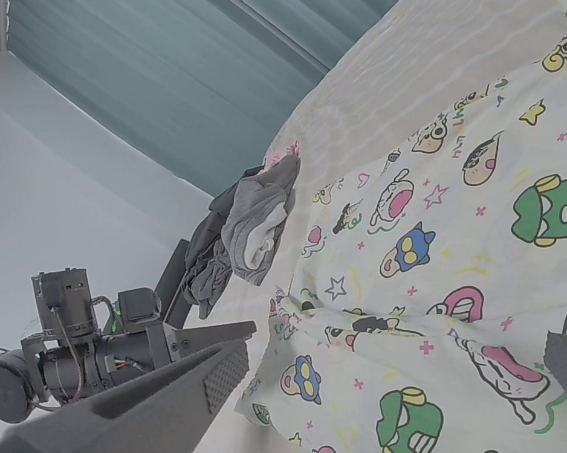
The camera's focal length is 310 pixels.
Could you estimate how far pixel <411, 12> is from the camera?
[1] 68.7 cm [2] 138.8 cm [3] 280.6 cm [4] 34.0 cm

1

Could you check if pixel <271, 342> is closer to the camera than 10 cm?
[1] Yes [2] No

2

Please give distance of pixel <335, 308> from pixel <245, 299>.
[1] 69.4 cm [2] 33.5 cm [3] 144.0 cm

2

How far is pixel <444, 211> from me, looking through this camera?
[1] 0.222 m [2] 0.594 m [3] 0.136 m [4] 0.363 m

1

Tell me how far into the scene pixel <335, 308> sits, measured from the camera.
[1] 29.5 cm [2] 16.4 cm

1

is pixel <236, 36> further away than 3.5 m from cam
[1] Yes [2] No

2

